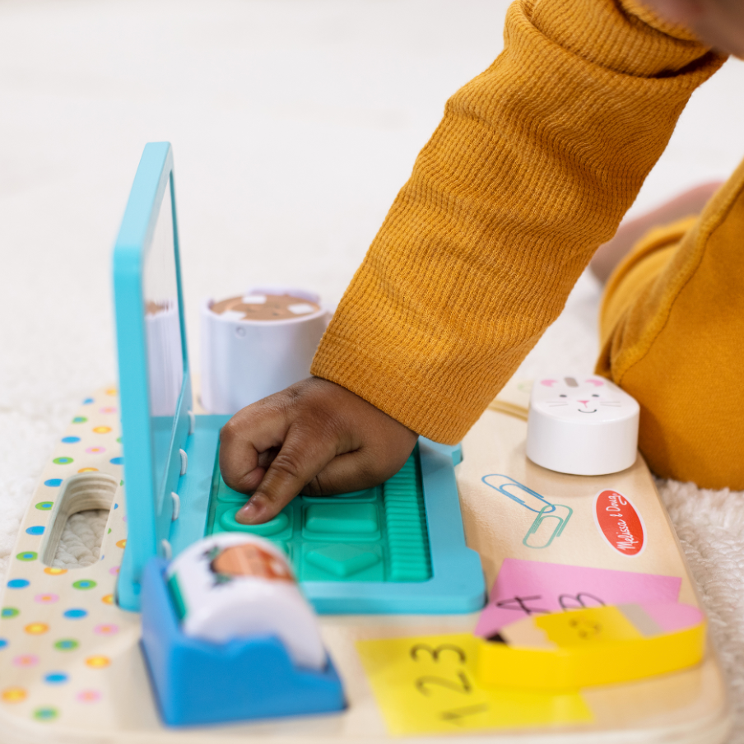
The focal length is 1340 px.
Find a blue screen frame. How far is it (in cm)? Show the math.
Position in the image: (137, 379)
Edges: (133, 610), (150, 142)
Size in pixels = sqrt((150 - 133)^2 + (610 - 142)^2) = 468 px
Actual size: about 17.1 cm
Distance from the camera = focal length * actual size / size in pixels = 1340 * 17.1 / 468 = 49.0 cm
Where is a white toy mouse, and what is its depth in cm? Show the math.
Position in the image: (582, 425)
Edges: (529, 411), (637, 440)
Size in pixels = sqrt((637 - 529)^2 + (440 - 411)^2) = 112 px
Actual size: about 5.3 cm
Distance from the camera = focal length * actual size / size in pixels = 1340 * 5.3 / 112 = 63.4 cm
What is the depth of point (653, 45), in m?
0.559
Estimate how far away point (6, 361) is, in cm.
84.3
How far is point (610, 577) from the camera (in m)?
0.543
